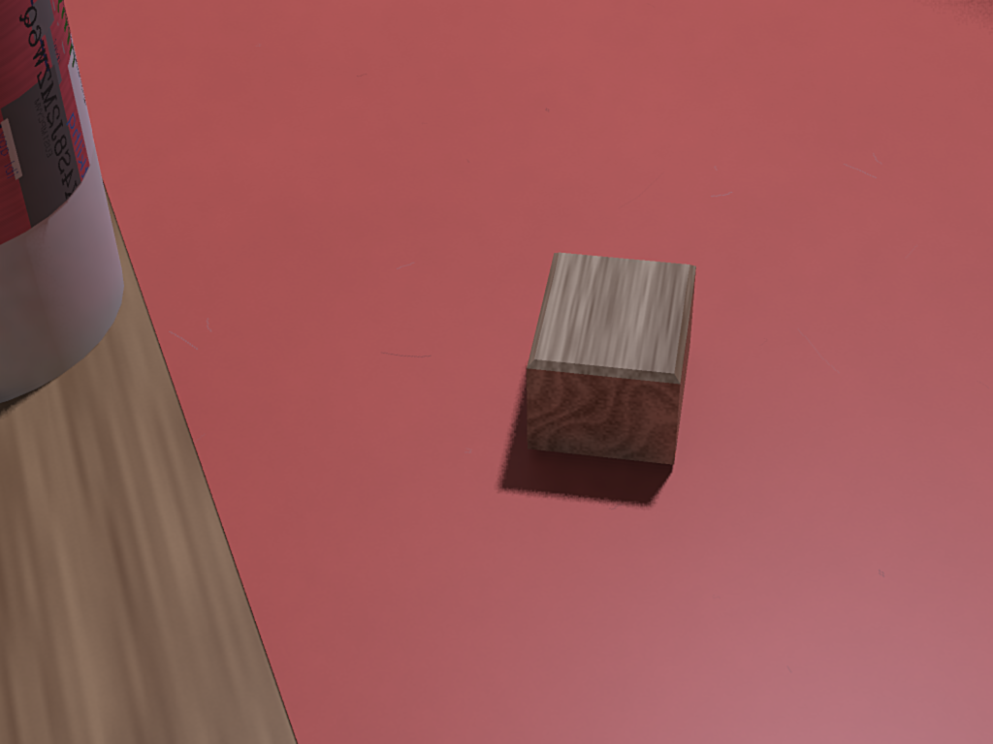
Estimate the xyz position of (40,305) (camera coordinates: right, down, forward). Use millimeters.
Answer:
(-98, -14, 361)

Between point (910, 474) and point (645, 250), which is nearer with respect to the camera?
point (910, 474)

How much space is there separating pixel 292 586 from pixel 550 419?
0.206 ft

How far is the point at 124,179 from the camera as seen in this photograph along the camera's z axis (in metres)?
0.43

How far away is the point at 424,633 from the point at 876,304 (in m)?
0.14

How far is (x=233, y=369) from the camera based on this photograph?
374mm

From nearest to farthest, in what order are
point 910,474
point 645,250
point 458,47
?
point 910,474 < point 645,250 < point 458,47

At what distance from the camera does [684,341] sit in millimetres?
341

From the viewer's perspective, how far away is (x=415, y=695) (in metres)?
0.31

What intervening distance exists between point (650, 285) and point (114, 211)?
14.5 cm

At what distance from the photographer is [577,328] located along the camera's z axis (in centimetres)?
34.3

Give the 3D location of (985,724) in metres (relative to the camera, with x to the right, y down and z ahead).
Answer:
(0.088, 0.063, 0.301)

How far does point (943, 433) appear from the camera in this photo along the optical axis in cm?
35.5

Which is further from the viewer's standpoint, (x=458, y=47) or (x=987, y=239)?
(x=458, y=47)

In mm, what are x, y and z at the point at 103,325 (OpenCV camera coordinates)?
(-90, -11, 383)

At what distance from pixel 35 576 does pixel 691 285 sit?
0.15 m

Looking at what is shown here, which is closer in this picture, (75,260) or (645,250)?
(75,260)

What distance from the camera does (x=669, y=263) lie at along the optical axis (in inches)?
14.11

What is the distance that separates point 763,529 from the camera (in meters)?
0.34

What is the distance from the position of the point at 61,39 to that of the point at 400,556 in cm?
12.7

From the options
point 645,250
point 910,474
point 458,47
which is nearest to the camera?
point 910,474

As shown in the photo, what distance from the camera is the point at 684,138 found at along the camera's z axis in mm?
438

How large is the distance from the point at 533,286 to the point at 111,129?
0.427ft
